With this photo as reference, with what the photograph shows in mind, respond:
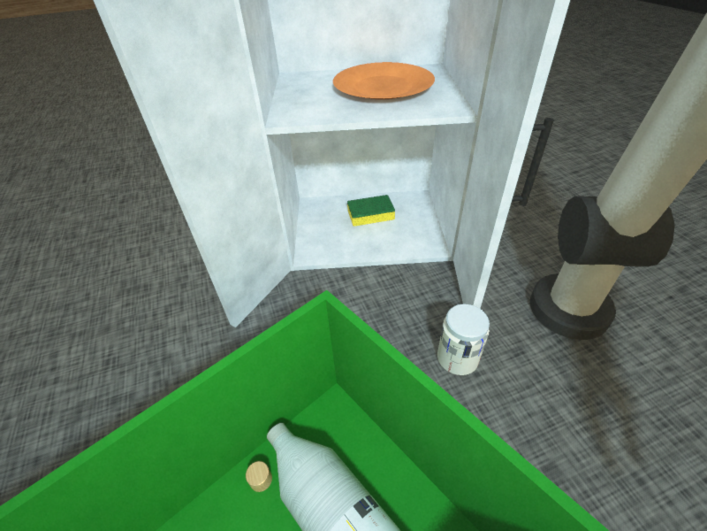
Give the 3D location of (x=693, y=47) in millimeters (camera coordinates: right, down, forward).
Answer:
(356, -228, 408)

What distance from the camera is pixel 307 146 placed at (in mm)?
955

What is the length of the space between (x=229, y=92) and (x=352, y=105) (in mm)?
224

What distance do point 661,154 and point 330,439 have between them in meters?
0.59

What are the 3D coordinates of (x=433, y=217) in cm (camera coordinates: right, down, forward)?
(20.0, -12.0, 97.2)

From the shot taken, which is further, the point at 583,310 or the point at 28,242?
the point at 28,242

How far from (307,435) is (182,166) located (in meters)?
0.44

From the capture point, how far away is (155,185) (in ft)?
3.78

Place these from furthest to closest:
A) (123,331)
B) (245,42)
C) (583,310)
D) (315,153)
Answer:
(315,153) → (123,331) → (583,310) → (245,42)

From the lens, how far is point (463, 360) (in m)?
0.63

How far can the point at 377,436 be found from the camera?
1.964 ft

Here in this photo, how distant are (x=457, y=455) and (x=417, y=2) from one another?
2.599 feet

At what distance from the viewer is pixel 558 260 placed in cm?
86.2

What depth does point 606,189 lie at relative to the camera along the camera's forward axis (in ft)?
1.85

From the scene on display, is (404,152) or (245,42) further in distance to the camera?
(404,152)

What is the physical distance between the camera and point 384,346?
0.46 m

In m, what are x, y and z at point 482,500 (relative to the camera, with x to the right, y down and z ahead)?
(0.150, 0.273, 0.453)

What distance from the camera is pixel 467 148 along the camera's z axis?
70.8 centimetres

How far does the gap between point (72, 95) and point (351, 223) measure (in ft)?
5.20

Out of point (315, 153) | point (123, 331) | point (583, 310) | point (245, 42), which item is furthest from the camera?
point (315, 153)

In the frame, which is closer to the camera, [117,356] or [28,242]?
[117,356]

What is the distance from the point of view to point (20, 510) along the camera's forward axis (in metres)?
0.36

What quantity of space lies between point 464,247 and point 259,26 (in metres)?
0.53
